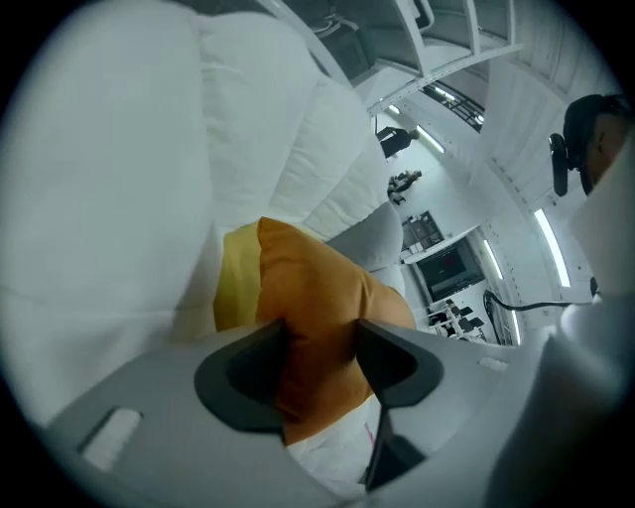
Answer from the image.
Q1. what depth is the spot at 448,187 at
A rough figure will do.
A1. About 308 cm.

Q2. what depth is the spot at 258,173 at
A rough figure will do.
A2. About 21 cm.

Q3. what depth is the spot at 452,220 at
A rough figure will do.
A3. About 303 cm.

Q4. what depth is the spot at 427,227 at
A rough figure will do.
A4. About 336 cm.

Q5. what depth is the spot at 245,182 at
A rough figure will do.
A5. About 20 cm.

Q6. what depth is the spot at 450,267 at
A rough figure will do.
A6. About 439 cm.

